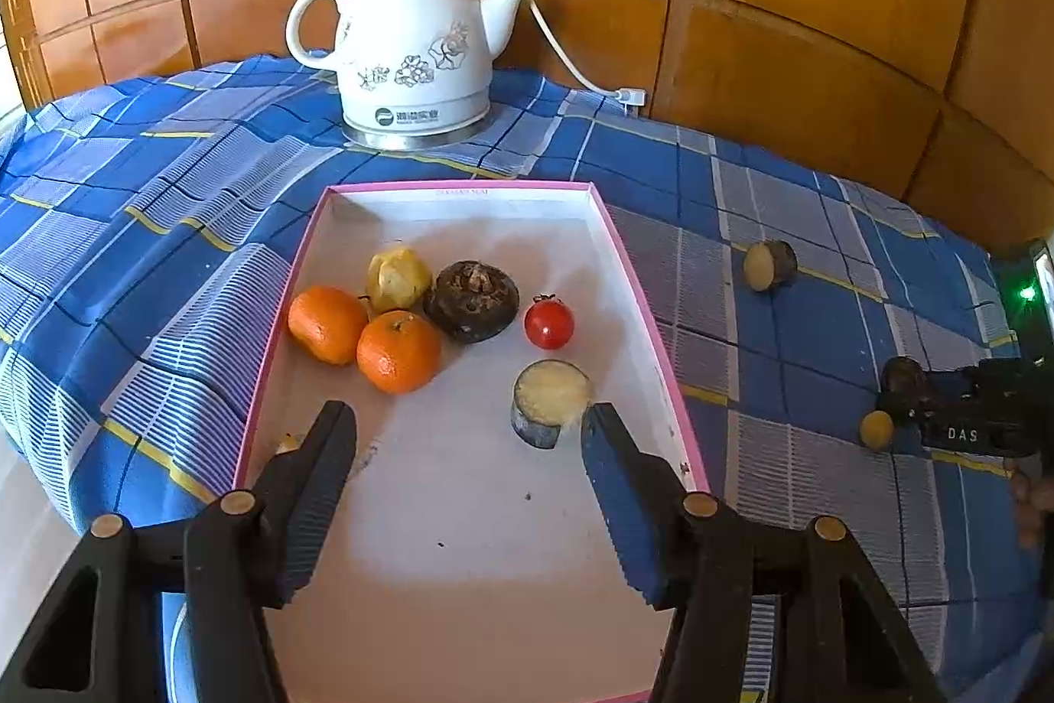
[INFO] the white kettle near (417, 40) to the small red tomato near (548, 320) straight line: 10.4 in
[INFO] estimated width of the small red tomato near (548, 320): 1.1 in
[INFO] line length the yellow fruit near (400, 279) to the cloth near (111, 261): 9.9 in
